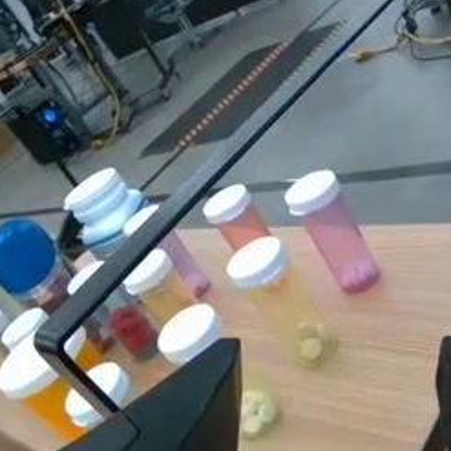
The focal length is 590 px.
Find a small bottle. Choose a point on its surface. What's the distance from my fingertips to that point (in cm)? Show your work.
Where the fingertips would meet: at (345, 362), depth ≈ 10.9 cm
Small bottle: at (313, 198), depth ≈ 27.7 cm
Forward = object depth - fingertip depth = 27.7 - 10.9 = 16.8 cm
Right of the fingertips ≈ 0.1 cm
Down from the fingertips ≈ -4.8 cm
Straight-line distance = √(forward² + right² + down²) = √(16.8² + 0.1² + (-4.8)²) = 17.5 cm
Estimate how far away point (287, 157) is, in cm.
290.7
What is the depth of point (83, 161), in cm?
476.1
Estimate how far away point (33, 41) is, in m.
4.833
